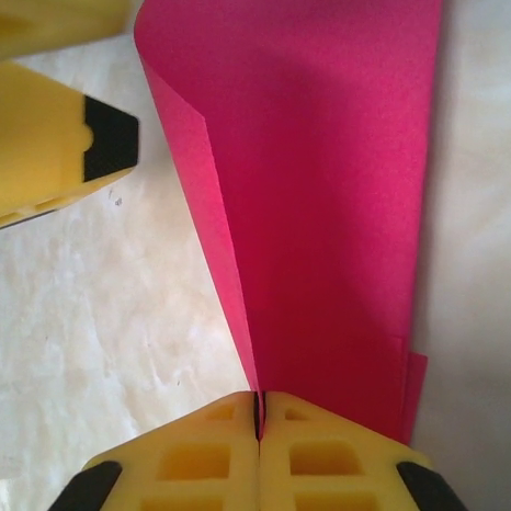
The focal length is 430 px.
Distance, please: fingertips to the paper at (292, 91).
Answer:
It measures 76mm.
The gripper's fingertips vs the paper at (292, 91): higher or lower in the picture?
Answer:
In the picture, the gripper's fingertips appear lower than the paper at (292, 91).
